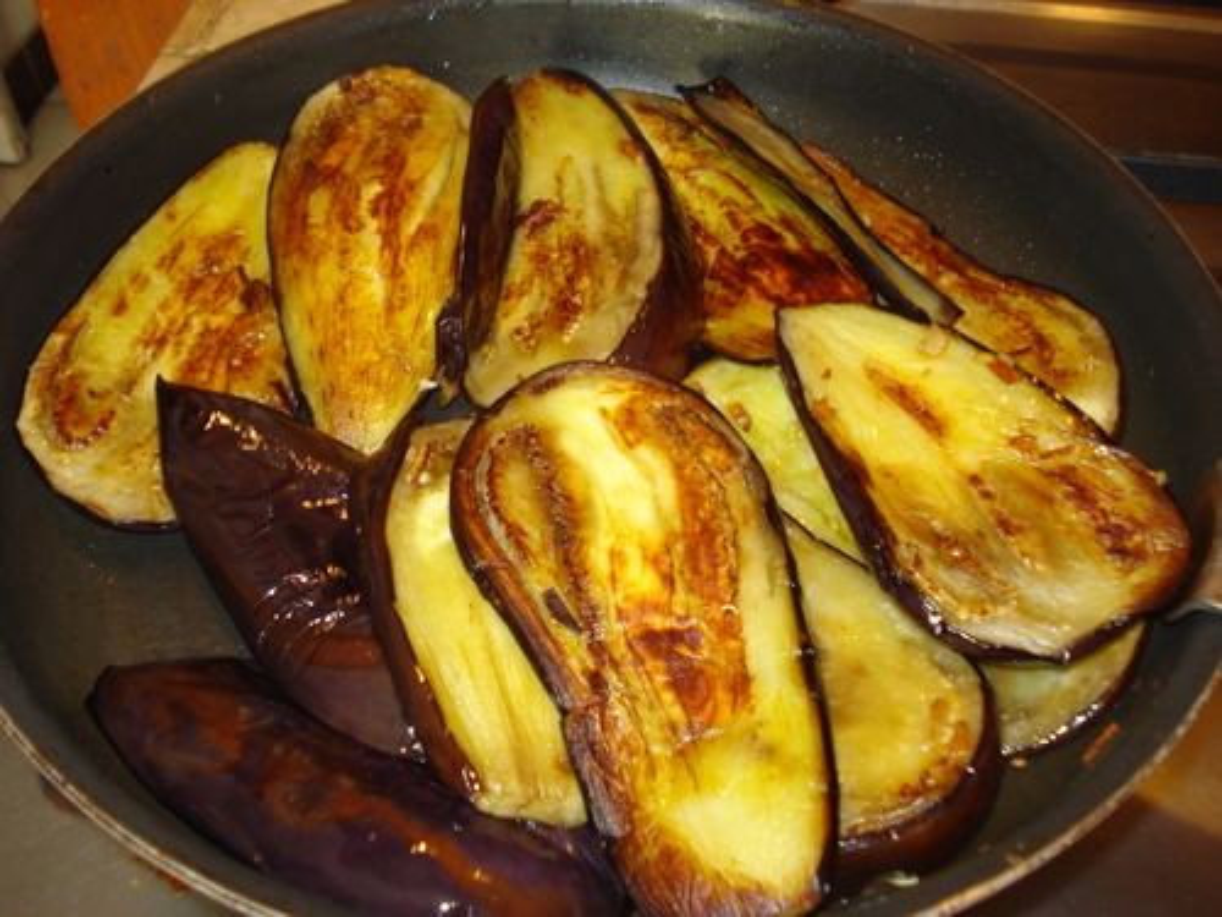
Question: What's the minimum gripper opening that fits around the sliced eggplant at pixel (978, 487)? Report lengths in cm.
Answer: Somewhere near 6.1 centimetres.

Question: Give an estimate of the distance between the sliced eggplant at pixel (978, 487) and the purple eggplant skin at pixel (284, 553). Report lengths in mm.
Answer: 169 millimetres or so.

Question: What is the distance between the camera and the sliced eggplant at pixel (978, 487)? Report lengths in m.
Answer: The sliced eggplant at pixel (978, 487) sits about 0.402 metres away.

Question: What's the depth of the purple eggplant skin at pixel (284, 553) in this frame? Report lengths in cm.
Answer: Around 40.2 centimetres.

